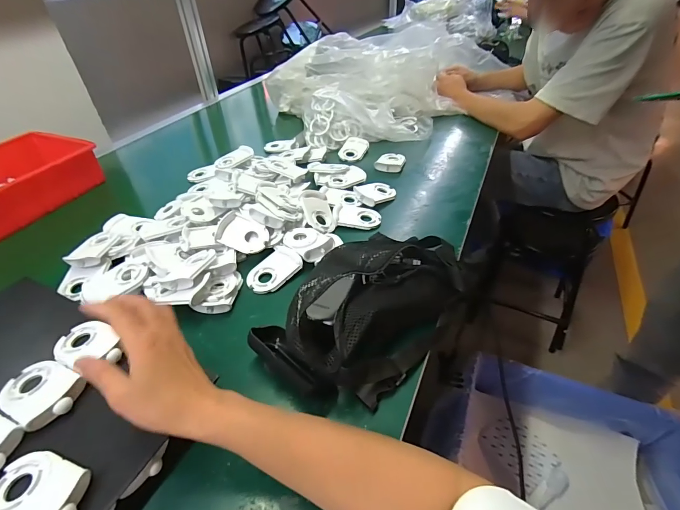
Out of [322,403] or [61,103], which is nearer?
[322,403]

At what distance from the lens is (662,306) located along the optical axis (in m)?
0.819

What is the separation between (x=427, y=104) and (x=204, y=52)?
764 millimetres

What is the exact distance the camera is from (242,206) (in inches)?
24.43

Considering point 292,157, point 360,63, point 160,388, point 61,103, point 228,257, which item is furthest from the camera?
point 61,103

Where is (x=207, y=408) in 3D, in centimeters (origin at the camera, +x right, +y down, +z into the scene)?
(-10.6, 12.3, 28.1)

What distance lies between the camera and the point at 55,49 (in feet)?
3.581

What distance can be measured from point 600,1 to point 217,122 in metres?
1.170

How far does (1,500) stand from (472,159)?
2.891 ft

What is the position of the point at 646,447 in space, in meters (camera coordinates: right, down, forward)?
(0.897, 0.564, 1.028)

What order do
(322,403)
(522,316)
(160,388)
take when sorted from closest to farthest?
1. (160,388)
2. (322,403)
3. (522,316)

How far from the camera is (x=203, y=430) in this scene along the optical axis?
0.275m

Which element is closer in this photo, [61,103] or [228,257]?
[228,257]

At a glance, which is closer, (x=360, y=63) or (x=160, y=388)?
(x=160, y=388)

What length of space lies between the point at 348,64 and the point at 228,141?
58.8 centimetres

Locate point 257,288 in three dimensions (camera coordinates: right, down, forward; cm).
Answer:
(-11.9, 4.8, 50.8)

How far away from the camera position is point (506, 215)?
5.150 ft

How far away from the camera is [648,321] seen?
87.1 centimetres

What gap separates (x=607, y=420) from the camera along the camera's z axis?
99.5 centimetres

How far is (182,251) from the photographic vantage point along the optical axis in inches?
21.58

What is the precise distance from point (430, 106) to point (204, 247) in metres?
0.768

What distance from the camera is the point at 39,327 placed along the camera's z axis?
45.0 cm

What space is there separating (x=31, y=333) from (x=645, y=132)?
138.0cm
